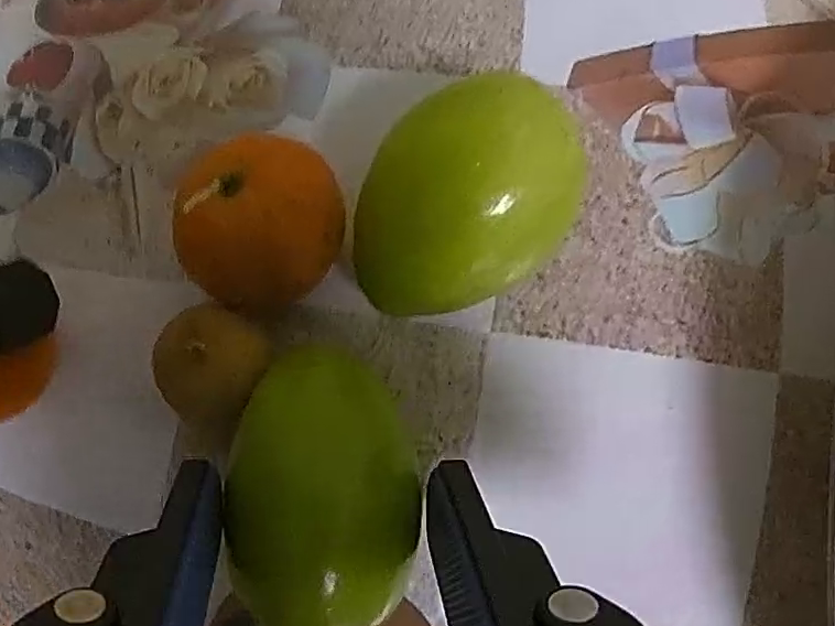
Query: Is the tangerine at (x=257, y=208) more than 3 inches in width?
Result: Nope
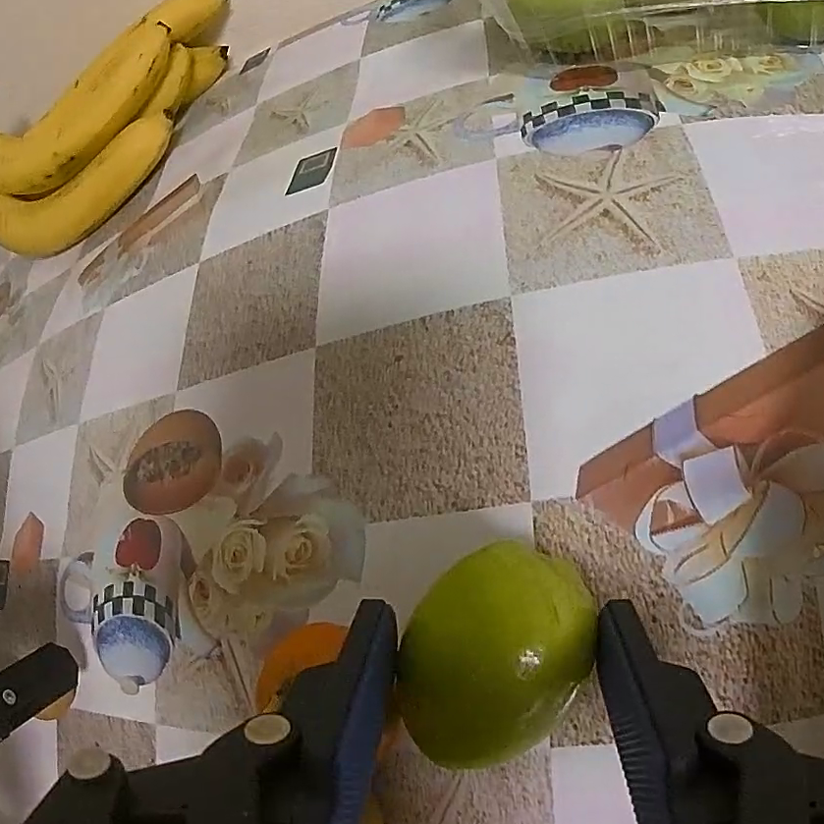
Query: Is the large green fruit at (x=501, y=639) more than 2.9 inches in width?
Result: Nope
